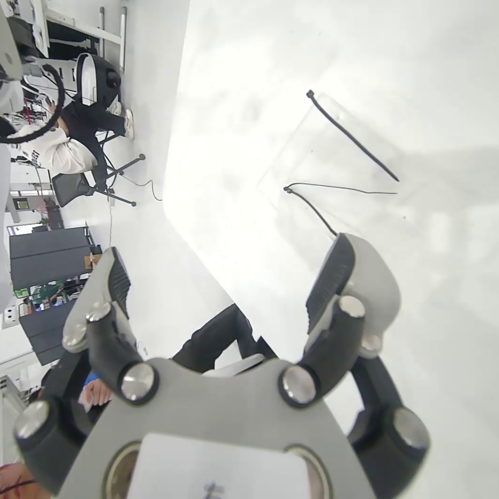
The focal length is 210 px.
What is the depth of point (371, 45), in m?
0.155
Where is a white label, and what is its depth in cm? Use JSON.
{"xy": [174, 467], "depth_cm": 4.5}
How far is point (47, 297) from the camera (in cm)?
366.0
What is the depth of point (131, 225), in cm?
280.9
